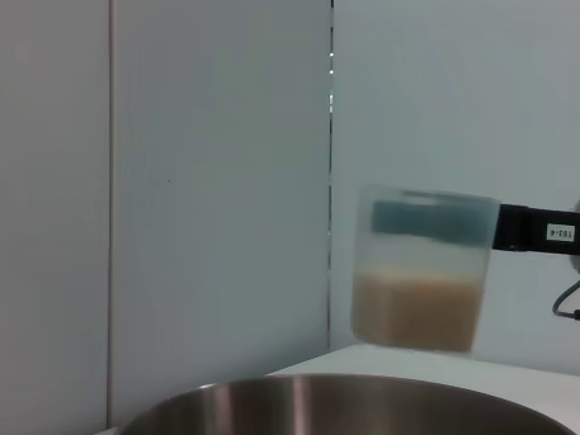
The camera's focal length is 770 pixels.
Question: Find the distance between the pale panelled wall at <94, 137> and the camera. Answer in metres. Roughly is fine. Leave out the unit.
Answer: 0.63

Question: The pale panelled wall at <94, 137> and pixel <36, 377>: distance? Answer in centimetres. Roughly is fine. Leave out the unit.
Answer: 20

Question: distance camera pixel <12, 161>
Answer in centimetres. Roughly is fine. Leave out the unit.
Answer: 57

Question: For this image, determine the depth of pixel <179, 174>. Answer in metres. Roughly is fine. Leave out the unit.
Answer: 0.73

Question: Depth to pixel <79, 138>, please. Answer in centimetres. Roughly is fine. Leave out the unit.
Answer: 62

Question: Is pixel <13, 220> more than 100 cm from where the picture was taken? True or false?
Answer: false

